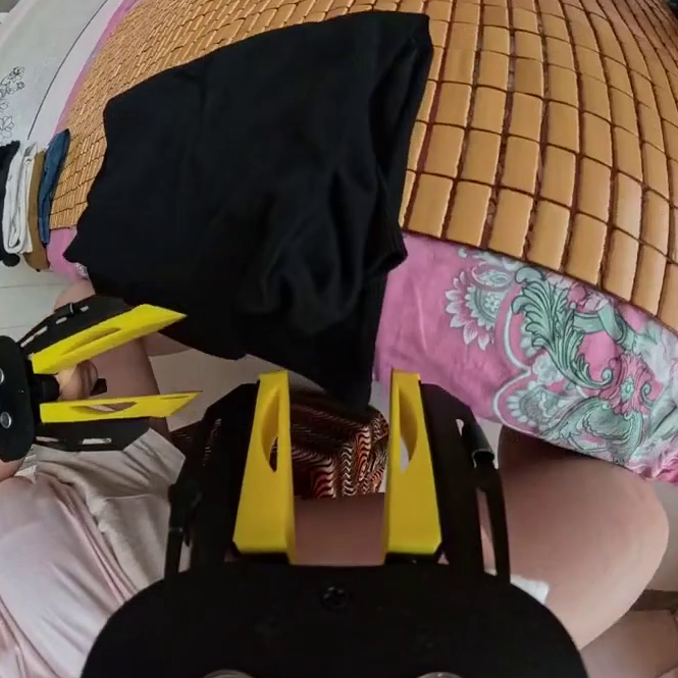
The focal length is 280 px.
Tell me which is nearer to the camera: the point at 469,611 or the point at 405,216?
the point at 469,611

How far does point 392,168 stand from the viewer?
152 millimetres

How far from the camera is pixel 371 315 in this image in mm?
171

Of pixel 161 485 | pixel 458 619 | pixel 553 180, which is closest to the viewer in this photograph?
pixel 458 619

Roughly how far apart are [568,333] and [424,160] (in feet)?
0.420

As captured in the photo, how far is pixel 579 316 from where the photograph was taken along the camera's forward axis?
124 mm

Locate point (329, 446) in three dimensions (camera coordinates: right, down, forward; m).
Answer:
(-0.016, 0.179, 0.458)

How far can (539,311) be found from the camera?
0.440ft

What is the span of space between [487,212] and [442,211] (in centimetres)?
2.5

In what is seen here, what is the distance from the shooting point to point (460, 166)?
14.2cm

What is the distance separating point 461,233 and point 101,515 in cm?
35.1

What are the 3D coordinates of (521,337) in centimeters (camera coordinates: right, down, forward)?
(10.1, -0.3, 14.0)

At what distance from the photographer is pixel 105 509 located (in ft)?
0.581

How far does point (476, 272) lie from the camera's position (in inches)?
5.74

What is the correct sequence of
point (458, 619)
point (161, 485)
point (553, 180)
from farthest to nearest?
point (161, 485), point (553, 180), point (458, 619)

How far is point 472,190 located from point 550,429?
156 mm

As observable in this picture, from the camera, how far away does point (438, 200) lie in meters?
0.148

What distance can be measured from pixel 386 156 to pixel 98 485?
0.365 m

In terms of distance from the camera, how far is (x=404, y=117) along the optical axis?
0.143 meters

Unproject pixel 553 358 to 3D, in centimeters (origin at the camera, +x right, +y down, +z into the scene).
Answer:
(12.0, 0.8, 13.3)

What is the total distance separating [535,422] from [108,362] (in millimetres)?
453

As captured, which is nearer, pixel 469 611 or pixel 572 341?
pixel 469 611

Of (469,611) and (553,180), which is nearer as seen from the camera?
(469,611)
